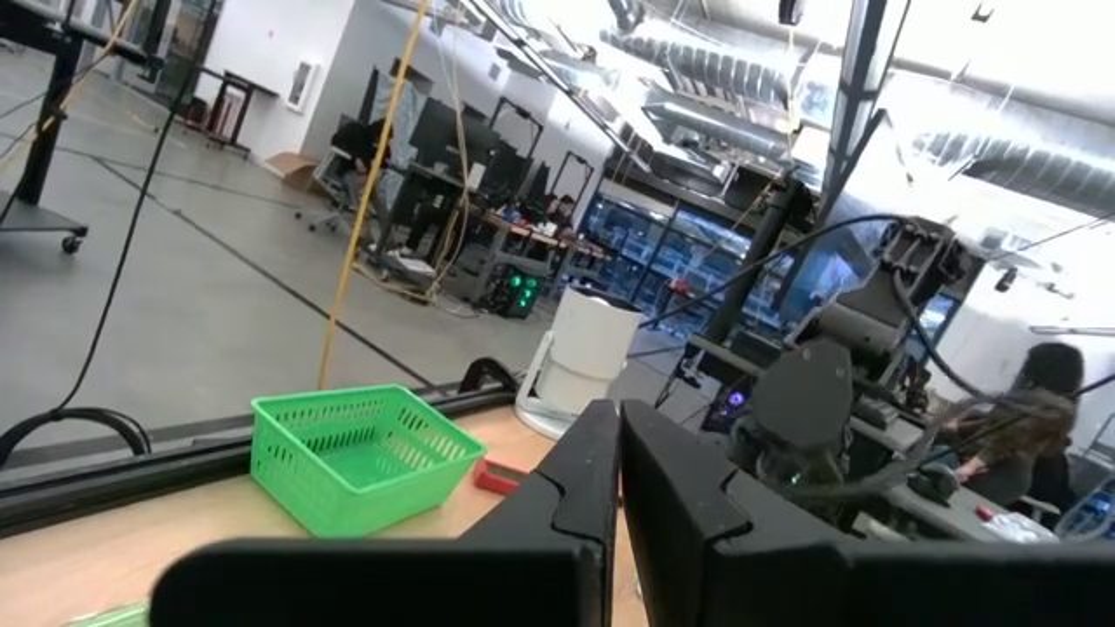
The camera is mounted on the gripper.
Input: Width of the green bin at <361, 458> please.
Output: roughly 16.9cm
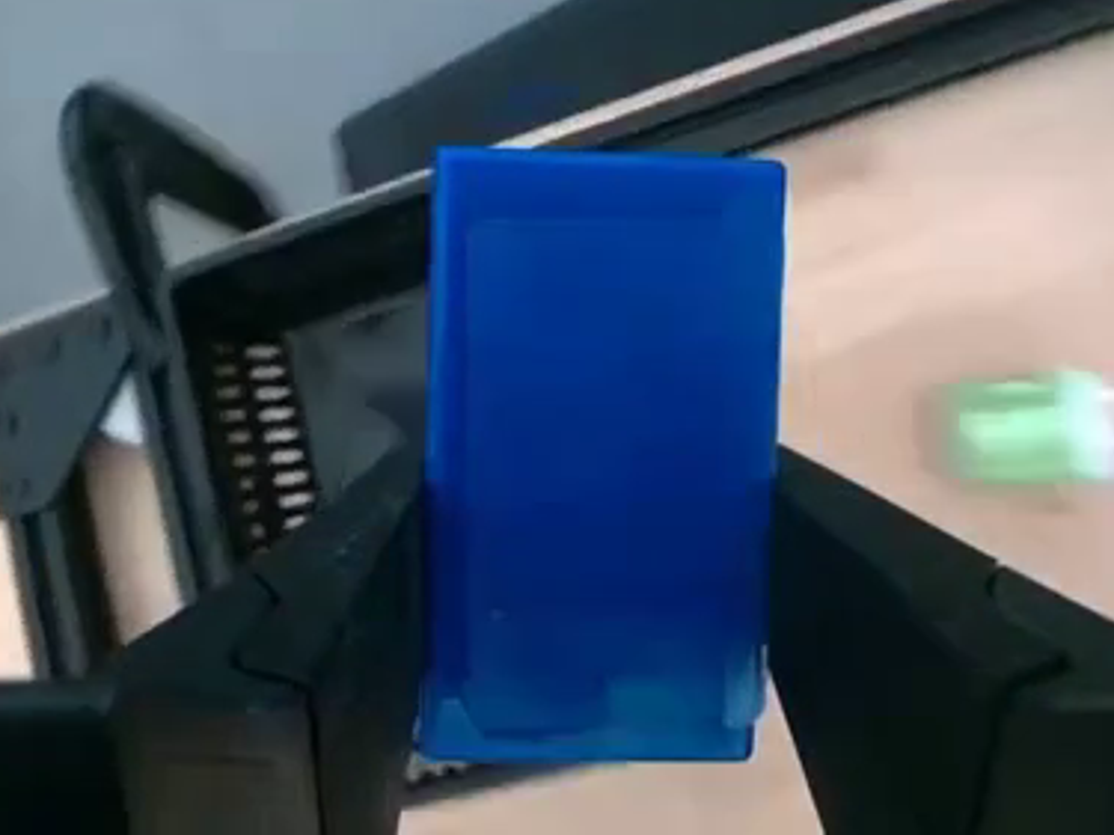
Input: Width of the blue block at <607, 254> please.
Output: roughly 3.3cm
